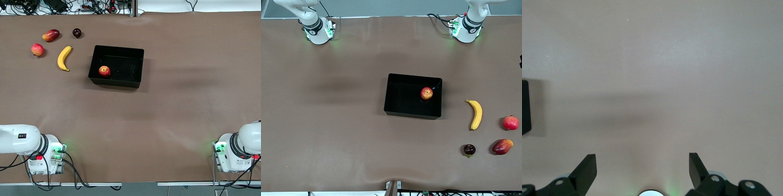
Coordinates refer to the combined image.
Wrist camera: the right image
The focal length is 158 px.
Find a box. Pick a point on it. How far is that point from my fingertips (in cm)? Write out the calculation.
Where the fingertips would meet: at (643, 156), depth ≈ 16.4 cm
Box: at (525, 106), depth ≈ 63.6 cm
Ahead = object depth − fingertip depth = 63.6 − 16.4 = 47.2 cm
Right of the fingertips ≈ -50.9 cm
Down from the fingertips ≈ -2.7 cm
Total distance = √(ahead² + right² + down²) = √(47.2² + (-50.9)² + (-2.7)²) = 69.5 cm
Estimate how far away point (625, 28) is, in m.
0.60
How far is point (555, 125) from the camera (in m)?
0.68
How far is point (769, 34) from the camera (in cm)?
58.3
